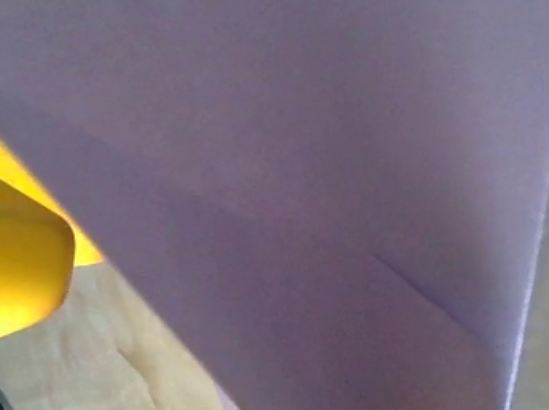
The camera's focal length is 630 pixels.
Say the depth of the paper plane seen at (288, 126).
About 81 millimeters from the camera.
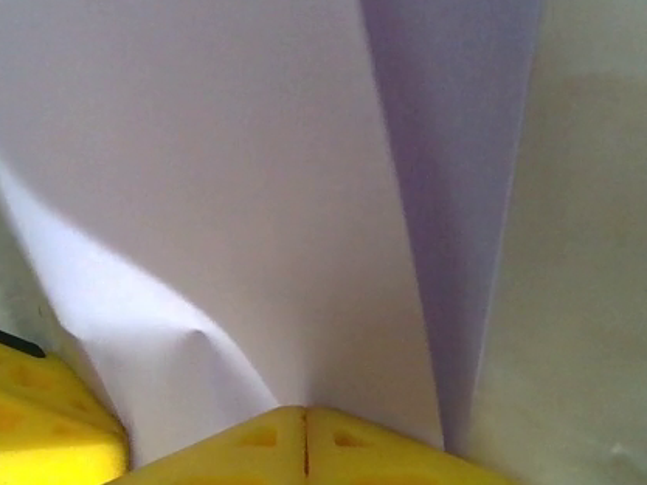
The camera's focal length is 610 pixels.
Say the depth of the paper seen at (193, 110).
About 96 millimeters from the camera.
